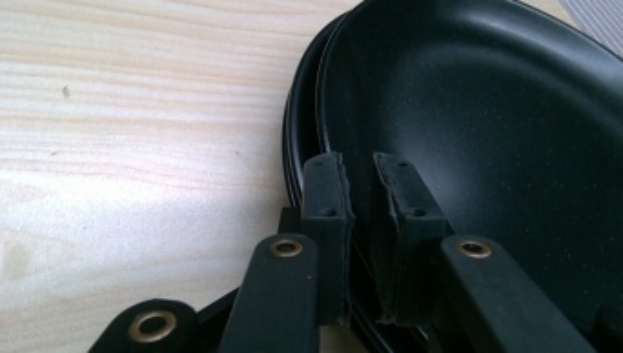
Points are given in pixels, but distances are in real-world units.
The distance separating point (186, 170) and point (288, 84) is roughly 2.8 inches.
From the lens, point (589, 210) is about 7.5 inches away.
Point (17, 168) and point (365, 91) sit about 5.3 inches from each other.
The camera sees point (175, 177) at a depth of 6.1 inches.
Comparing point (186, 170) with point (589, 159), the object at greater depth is point (589, 159).
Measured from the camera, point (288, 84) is 7.9 inches away.
